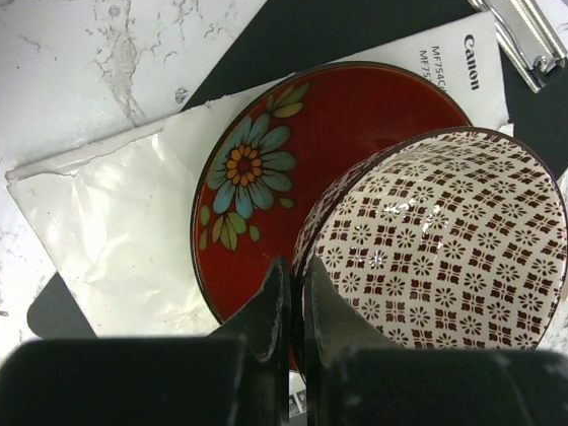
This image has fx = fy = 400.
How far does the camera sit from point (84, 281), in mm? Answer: The depth is 193 mm.
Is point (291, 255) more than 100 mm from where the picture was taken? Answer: yes
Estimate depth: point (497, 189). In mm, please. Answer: About 157 mm from the camera.
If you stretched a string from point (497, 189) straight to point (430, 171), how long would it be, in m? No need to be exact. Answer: Roughly 0.03 m in a straight line.
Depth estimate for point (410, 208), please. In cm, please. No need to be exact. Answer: About 17 cm from the camera.
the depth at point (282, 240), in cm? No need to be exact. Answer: Roughly 20 cm.
